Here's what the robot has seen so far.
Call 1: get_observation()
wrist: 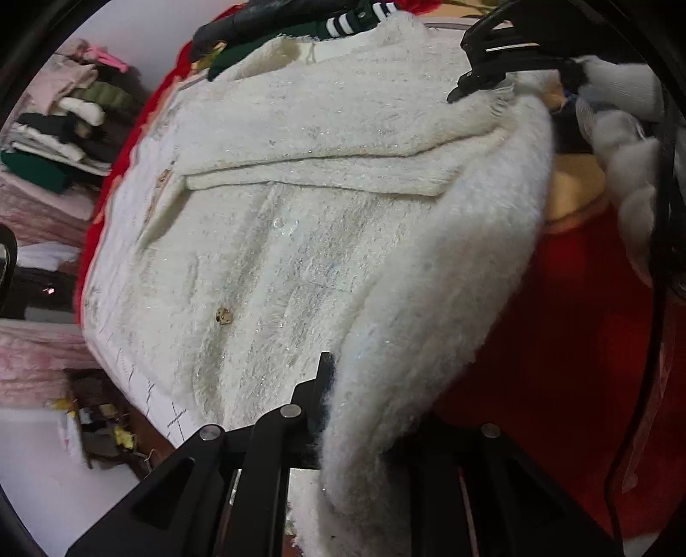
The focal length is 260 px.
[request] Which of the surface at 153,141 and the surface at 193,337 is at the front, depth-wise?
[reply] the surface at 193,337
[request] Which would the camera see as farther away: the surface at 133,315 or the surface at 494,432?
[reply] the surface at 133,315
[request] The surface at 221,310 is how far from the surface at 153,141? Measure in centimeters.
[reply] 51.5 centimeters
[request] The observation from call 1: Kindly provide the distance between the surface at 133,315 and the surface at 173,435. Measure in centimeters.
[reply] 17.7 centimeters
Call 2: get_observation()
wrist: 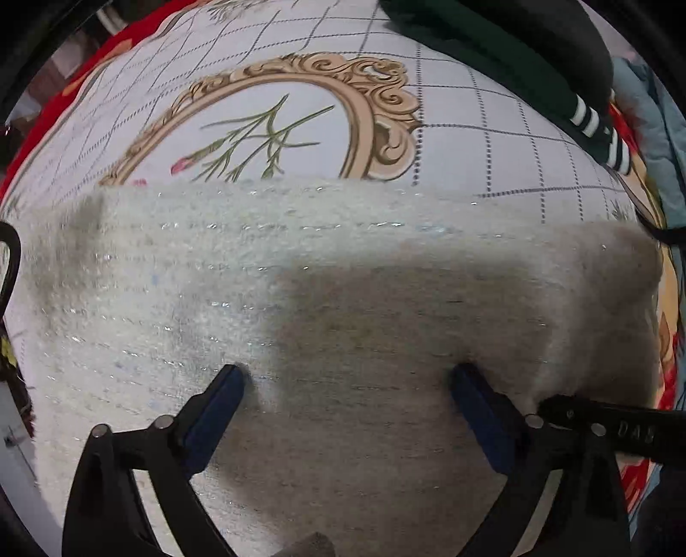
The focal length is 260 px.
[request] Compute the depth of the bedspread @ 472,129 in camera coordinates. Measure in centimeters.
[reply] 12.5 centimeters
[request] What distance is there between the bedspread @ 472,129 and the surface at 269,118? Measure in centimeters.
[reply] 12.1 centimeters
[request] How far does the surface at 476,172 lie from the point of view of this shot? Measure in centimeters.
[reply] 12.2 centimeters
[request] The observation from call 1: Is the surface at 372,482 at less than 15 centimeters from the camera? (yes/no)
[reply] yes
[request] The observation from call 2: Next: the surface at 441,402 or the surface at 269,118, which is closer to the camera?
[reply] the surface at 441,402
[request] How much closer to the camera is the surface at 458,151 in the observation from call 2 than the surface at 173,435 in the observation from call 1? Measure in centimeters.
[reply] 11.0 centimeters
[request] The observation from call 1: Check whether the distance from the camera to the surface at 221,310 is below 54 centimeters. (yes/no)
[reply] yes
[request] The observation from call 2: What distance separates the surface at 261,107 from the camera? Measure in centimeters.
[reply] 12.6 centimeters
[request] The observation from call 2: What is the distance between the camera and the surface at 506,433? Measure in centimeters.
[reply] 5.9 centimeters
